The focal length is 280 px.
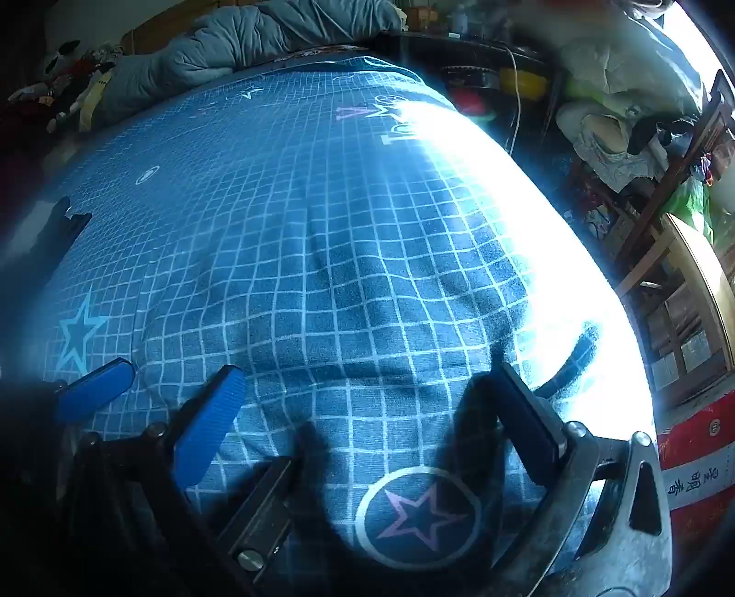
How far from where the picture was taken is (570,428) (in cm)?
5.5

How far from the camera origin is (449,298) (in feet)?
0.37

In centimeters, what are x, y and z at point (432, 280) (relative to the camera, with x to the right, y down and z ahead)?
(2.8, -0.6, 11.6)

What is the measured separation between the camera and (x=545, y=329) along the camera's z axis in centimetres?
10.0

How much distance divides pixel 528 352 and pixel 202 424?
0.12 meters

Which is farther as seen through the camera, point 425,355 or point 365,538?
point 425,355

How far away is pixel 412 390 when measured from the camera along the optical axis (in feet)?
0.31

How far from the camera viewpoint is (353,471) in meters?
0.08

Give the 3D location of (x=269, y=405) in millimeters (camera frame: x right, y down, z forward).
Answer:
(-35, 40, 94)

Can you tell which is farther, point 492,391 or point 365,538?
point 492,391

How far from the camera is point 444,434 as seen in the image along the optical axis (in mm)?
84

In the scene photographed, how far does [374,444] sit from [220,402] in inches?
2.05

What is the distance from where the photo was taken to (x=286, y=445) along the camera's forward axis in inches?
3.43

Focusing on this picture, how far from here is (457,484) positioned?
73mm

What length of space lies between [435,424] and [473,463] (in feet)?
0.07

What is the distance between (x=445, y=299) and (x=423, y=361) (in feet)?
0.09

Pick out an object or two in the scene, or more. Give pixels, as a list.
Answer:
- red box (694, 459)
